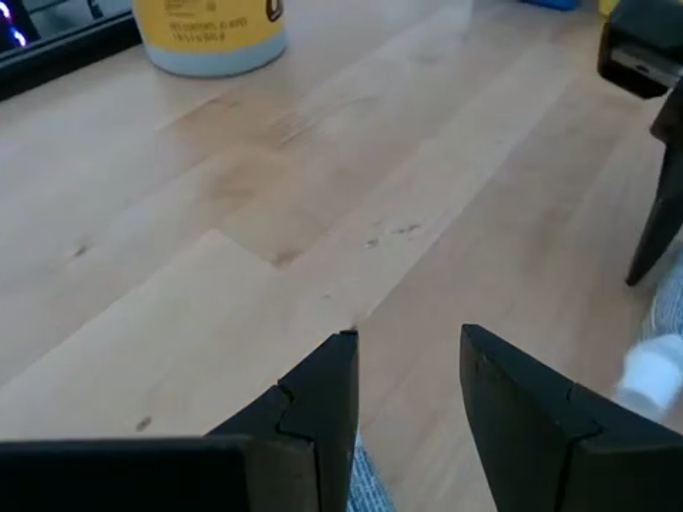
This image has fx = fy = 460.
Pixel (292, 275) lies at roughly 213 millimetres from the camera.
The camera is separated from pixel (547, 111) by 297 millimetres.
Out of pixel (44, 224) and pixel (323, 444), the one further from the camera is pixel (44, 224).
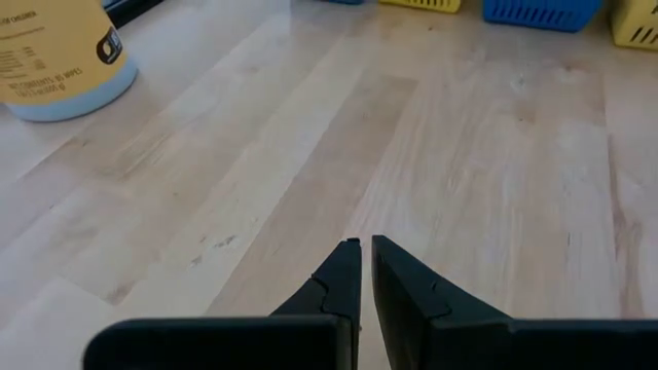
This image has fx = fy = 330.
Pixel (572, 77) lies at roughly 271 millimetres from the camera.
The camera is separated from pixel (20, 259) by 196 millimetres.
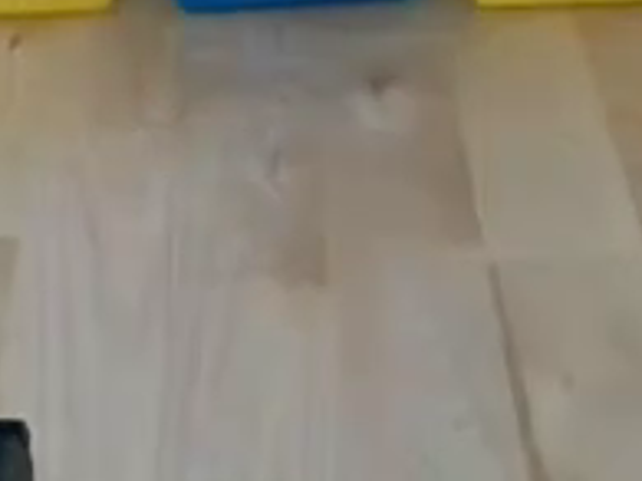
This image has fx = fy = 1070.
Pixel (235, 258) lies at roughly 312 millimetres from the camera.
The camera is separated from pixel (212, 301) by 302 millimetres.
